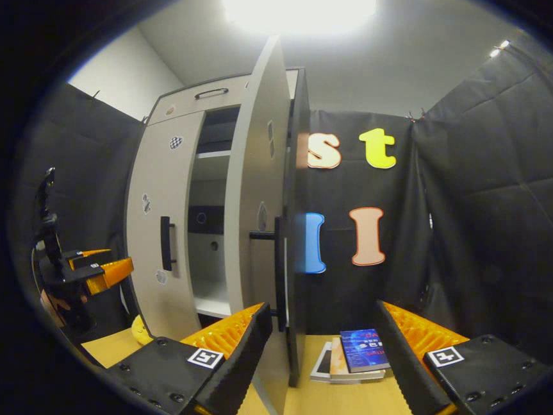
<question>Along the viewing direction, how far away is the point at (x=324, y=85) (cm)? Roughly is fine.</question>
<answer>Approx. 65 cm</answer>
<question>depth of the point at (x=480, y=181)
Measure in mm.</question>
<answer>Approx. 244 mm</answer>
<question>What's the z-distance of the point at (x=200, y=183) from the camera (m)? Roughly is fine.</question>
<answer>Approx. 0.54 m</answer>
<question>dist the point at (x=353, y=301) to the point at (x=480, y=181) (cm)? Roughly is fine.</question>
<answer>Approx. 45 cm</answer>
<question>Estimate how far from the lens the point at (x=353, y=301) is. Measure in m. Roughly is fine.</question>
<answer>Approx. 0.46 m</answer>
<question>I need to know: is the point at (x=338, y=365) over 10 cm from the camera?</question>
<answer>Yes</answer>
